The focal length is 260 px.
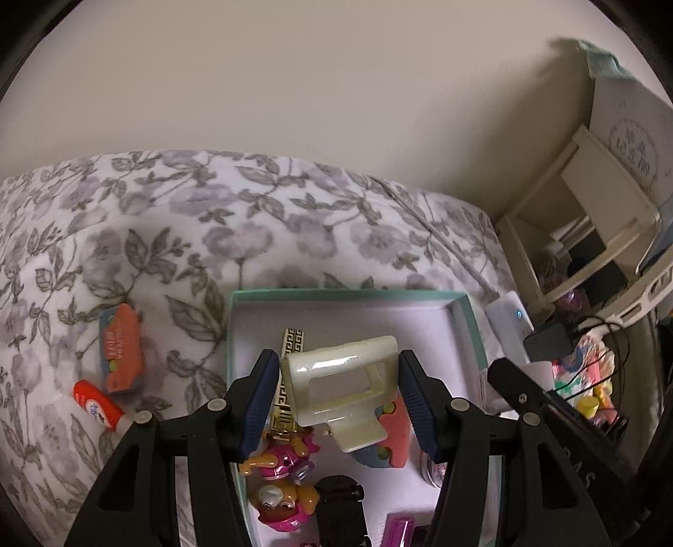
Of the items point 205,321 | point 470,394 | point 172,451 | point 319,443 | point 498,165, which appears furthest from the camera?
point 498,165

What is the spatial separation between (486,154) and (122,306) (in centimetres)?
51.5

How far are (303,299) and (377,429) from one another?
0.398ft

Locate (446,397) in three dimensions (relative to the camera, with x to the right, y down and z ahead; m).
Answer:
(0.039, 0.038, 0.079)

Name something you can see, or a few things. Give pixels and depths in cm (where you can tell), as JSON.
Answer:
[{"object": "red-capped tube", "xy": [97, 404]}, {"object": "black toy car", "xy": [339, 501], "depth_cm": 13.2}, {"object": "patterned comb", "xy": [290, 349]}, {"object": "teal-rimmed white box", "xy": [349, 295], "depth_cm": 21.5}, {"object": "floral bedspread", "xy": [189, 219], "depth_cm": 22.9}, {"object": "orange packet", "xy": [120, 349], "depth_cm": 13.9}]

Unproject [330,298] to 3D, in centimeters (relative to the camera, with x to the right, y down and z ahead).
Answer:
(-0.4, 0.7, 21.2)

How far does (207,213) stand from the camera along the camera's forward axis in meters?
0.239

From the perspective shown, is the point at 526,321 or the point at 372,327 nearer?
the point at 372,327

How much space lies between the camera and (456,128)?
0.302 meters

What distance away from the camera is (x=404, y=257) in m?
0.282

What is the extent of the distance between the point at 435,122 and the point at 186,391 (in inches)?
16.92

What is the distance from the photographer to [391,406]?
17.9 centimetres

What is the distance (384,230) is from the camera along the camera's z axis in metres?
0.297

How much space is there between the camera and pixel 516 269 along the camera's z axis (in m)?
0.404

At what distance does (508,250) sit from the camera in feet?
1.411

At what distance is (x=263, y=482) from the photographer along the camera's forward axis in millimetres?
132

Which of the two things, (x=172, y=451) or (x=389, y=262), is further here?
(x=389, y=262)

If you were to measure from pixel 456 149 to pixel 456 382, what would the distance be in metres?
0.338
